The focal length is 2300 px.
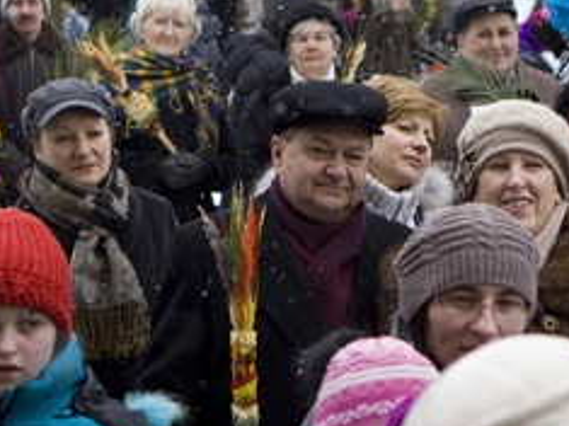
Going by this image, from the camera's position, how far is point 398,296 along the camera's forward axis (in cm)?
537

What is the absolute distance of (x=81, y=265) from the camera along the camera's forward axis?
7.35m

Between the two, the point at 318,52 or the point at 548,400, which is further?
the point at 318,52

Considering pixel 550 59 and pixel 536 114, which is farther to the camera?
pixel 550 59

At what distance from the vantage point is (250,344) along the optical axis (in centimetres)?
555

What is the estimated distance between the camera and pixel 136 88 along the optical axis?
34.3ft

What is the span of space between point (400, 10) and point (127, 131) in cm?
841

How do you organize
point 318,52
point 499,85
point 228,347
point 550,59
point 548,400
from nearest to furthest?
point 548,400 < point 228,347 < point 499,85 < point 318,52 < point 550,59

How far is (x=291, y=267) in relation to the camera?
584 cm

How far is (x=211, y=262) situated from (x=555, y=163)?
3.59ft

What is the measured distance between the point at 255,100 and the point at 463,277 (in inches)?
205

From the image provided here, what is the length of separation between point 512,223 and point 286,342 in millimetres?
854

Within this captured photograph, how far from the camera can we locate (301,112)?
5.92m

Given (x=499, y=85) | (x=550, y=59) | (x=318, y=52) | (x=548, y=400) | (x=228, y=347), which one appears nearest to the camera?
(x=548, y=400)

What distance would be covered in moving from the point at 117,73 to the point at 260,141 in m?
0.67

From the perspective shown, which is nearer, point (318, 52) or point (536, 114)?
point (536, 114)

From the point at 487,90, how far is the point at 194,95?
7.25 feet

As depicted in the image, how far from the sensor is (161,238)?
776 centimetres

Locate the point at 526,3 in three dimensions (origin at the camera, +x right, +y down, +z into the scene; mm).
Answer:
(3300, -2856, 31292)

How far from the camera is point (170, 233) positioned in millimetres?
7842

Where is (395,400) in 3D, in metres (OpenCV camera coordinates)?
(0.19, 0.32, 3.93)

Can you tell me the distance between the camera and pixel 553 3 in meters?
9.62

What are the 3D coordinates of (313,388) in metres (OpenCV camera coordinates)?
(0.06, 0.38, 4.97)
